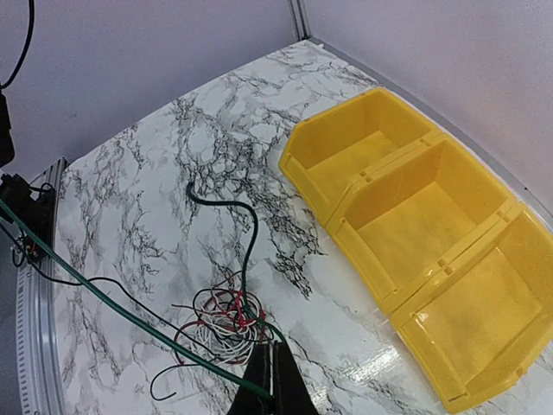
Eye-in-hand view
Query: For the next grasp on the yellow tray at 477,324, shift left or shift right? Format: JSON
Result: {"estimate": "right"}
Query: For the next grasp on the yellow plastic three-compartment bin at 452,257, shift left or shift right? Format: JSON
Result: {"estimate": "right"}
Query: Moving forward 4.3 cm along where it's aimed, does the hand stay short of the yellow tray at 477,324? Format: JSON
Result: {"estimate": true}
